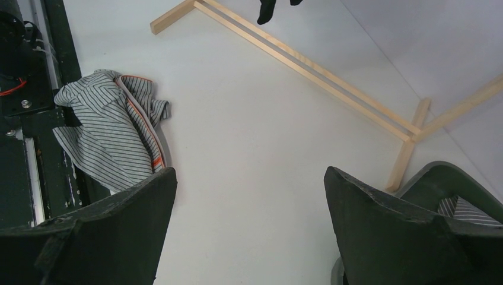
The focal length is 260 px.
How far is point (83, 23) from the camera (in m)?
0.54
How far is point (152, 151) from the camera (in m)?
0.43
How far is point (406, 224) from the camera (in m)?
0.07
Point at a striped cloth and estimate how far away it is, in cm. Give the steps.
Location: (112, 148)
Opposite edges: (68, 154), (157, 100)
Size in the image = sqrt((157 - 68)^2 + (154 - 100)^2) = 104 px
Physical size ≈ 16.7 cm
Depth = focal length * physical size / size in the image = 260 * 16.7 / 104 = 41.8 cm
